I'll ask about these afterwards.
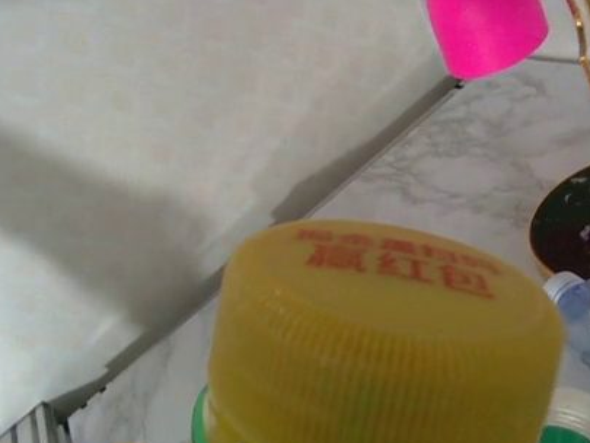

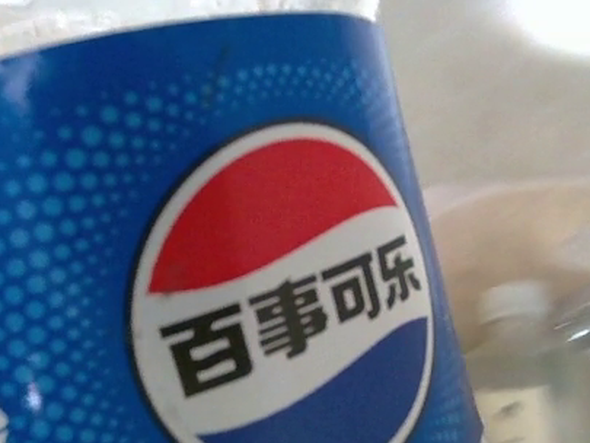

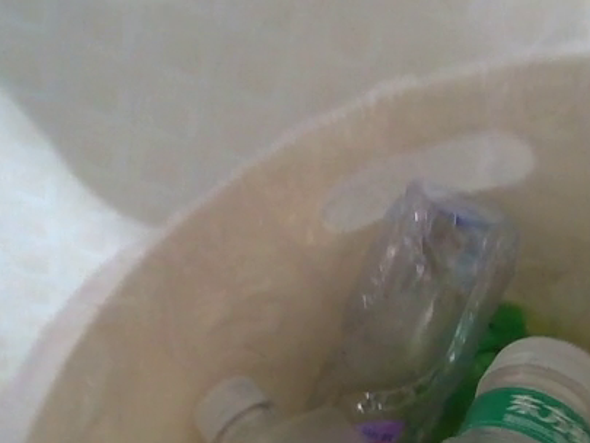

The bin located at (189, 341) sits 224mm from the camera.
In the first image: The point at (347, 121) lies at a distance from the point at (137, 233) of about 312mm.
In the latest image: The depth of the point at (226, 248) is 227mm.
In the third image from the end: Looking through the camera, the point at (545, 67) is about 685mm away.
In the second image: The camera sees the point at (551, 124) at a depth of 440mm.
